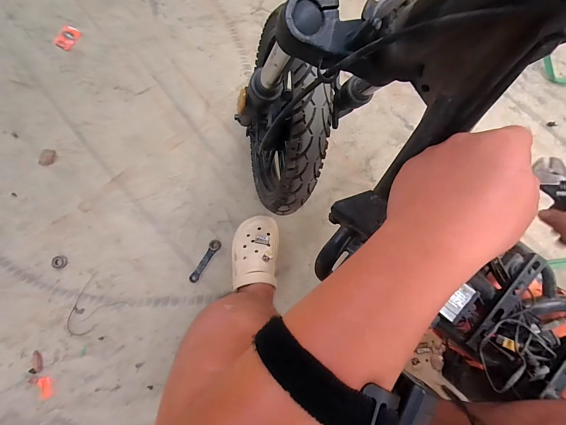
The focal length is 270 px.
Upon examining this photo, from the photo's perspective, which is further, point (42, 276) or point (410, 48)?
point (42, 276)

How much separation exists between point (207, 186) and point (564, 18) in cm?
70.9

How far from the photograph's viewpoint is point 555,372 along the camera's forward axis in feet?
1.415

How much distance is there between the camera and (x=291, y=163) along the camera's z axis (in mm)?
427

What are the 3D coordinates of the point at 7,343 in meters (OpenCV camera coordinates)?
(-0.685, 0.325, 0.674)

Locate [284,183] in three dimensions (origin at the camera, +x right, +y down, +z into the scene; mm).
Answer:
(2, -49, 457)

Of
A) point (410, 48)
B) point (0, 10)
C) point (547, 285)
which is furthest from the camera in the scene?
point (0, 10)

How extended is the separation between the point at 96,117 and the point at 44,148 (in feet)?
0.536

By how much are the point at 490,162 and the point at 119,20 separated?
0.994m

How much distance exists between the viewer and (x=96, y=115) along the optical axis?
753mm

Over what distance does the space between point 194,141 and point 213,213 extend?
0.208 meters

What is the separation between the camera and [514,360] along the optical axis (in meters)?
0.436

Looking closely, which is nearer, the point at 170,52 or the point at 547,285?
the point at 547,285

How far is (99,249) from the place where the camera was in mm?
707

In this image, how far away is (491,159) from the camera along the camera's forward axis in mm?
170

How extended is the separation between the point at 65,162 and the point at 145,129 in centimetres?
25.2

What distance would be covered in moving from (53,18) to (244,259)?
0.885m

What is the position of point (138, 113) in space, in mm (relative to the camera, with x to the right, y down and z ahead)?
(-407, -281, 766)

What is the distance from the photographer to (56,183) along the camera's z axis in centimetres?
75.7

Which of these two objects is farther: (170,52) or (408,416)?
(170,52)

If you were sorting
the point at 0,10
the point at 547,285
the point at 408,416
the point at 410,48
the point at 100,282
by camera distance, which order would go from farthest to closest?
1. the point at 0,10
2. the point at 100,282
3. the point at 547,285
4. the point at 410,48
5. the point at 408,416

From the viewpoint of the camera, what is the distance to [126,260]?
0.719 m

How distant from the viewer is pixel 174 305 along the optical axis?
2.307 feet
